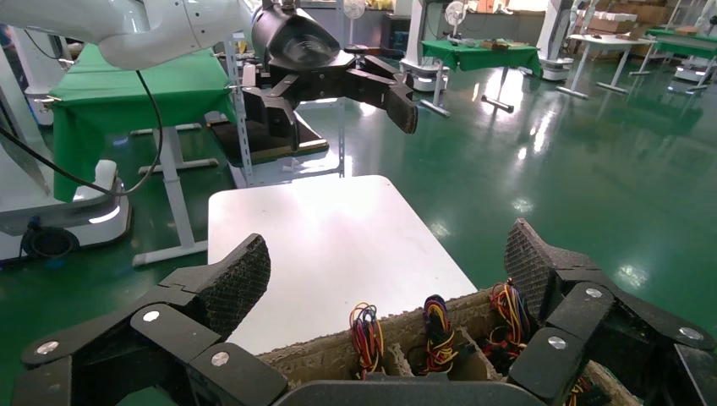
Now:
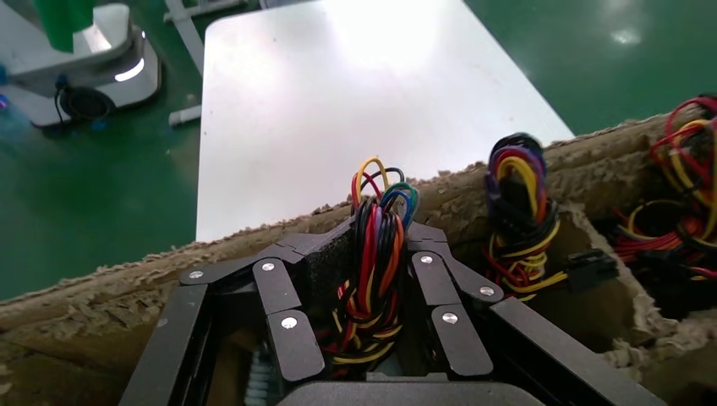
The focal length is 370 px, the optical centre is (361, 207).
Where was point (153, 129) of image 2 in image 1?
[111, 269]
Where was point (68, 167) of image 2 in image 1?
[8, 304]
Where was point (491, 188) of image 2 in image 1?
[426, 318]
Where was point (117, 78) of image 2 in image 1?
[90, 221]
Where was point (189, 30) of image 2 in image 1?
[175, 190]
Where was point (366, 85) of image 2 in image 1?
[334, 249]
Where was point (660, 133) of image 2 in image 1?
[493, 295]
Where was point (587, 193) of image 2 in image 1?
[468, 322]
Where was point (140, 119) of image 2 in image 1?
[101, 259]
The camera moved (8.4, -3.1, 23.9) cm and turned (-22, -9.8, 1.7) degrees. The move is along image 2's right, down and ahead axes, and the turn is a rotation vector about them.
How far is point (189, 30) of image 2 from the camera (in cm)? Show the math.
In image 1: (175, 190)
Lens distortion: small
Corrected for the turn = (175, 190) rotated by (22, 9.8, -1.7) degrees = (234, 49)
Disparity in x = 234 - 189 = 45 px
Pixels from centre = 234 - 361 = -127 px
Depth = (focal length * move right - pixels from centre * move ahead) / disparity = (370 * 8.4 - (-127) * 23.9) / 45 = (3108 - (-3035.3)) / 45 = 6143.3 / 45 = 136.5 cm
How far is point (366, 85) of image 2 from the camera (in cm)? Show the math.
In image 1: (334, 249)
Lens distortion: small
Corrected for the turn = (334, 249) rotated by (22, 9.8, -1.7) degrees = (398, 104)
Disparity in x = 398 - 366 = 32 px
Pixels from centre = 398 - 361 = 37 px
Depth = (focal length * move right - pixels from centre * move ahead) / disparity = (370 * 8.4 - 37 * 23.9) / 32 = (3108 - 884.3) / 32 = 2223.7 / 32 = 69.5 cm
